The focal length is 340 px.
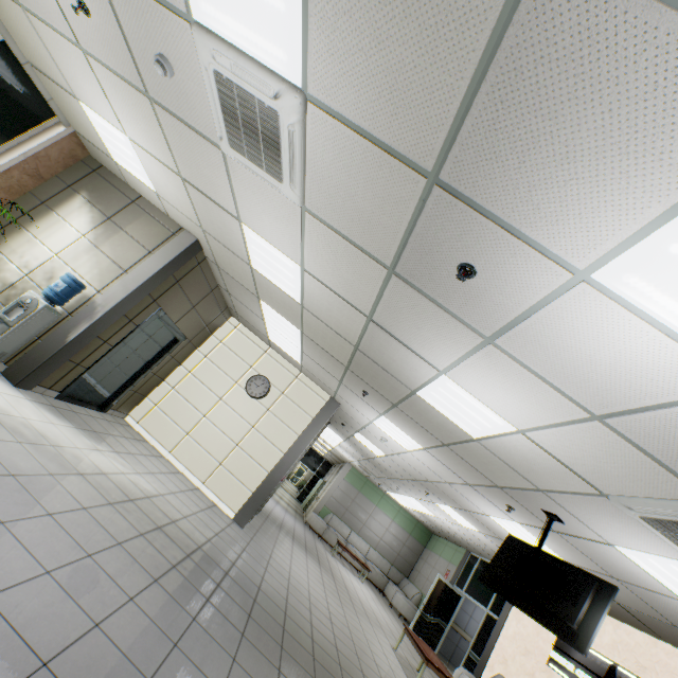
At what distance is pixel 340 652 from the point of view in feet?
16.8

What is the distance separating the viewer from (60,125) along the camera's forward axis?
18.3 feet

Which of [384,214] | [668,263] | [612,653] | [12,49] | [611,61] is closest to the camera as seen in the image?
[611,61]

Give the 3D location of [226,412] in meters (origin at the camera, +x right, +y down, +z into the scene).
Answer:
(-2.58, 1.69, 7.76)

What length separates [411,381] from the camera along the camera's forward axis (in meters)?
4.44

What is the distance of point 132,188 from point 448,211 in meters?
6.08

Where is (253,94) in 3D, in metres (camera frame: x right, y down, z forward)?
(-0.60, -1.71, 2.37)

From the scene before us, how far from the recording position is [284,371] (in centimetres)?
825

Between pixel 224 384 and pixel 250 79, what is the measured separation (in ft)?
22.0

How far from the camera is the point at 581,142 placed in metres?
1.44

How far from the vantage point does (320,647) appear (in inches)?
185

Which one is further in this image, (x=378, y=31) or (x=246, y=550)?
(x=246, y=550)

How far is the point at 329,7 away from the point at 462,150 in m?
0.96

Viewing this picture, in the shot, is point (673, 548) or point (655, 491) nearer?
point (655, 491)

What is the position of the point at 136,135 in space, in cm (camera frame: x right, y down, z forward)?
(-254, -256, 425)

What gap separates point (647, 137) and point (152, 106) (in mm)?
4139

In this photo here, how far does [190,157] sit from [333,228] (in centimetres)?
203

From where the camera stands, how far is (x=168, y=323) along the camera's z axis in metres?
6.55

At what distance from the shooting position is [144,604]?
2.80 metres

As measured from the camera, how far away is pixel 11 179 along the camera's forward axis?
543 centimetres

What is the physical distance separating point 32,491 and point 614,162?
182 inches

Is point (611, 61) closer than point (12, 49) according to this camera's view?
Yes

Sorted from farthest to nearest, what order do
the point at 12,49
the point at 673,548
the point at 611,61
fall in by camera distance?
1. the point at 12,49
2. the point at 673,548
3. the point at 611,61
